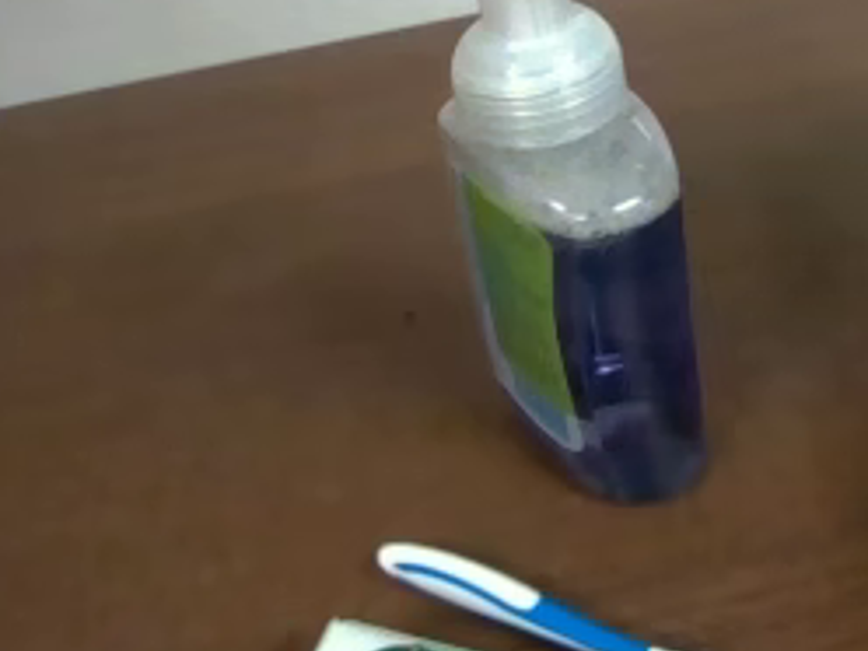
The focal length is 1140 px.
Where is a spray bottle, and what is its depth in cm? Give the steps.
Position in the image: (568, 183)
Edges: (458, 188), (667, 147)
Span in the image = sqrt((667 - 458)^2 + (188 - 147)^2) = 213 px
True span ≈ 5.2 cm
Depth = focal length * true span / span in the image = 1140 * 5.2 / 213 = 27.8 cm
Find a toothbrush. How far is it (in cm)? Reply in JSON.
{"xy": [435, 572], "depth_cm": 29.6}
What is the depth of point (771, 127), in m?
0.477
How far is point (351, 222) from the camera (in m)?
0.471
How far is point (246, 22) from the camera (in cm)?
62.3
